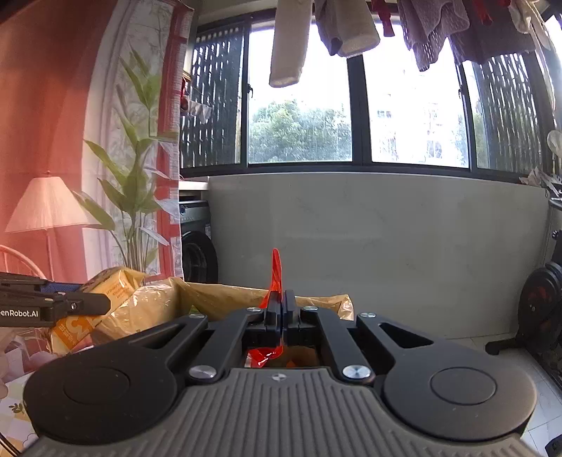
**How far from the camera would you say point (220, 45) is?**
162 centimetres

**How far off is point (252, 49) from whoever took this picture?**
151 centimetres

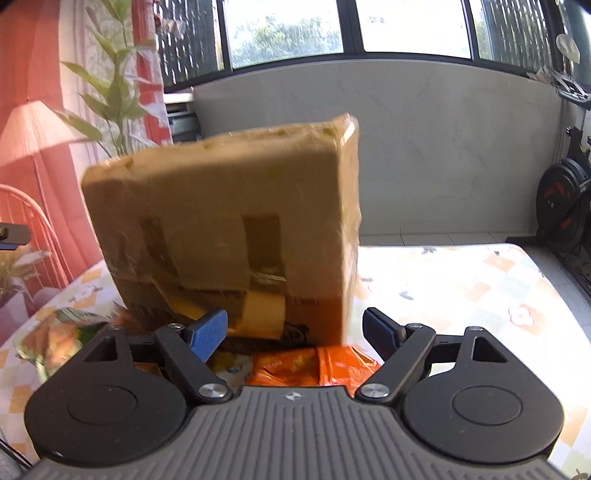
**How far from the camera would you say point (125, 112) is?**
61 centimetres

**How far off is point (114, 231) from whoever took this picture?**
25 centimetres

